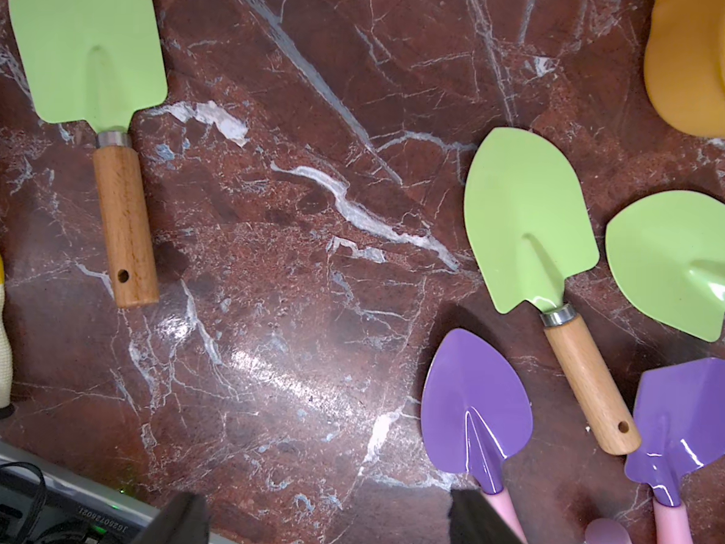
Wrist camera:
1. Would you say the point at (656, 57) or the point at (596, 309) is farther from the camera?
point at (596, 309)
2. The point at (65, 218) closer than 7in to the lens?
no
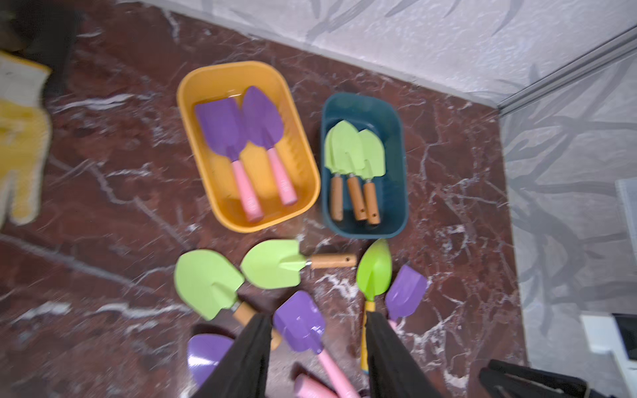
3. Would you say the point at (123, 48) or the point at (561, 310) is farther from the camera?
point at (561, 310)
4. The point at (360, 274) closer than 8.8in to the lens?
no
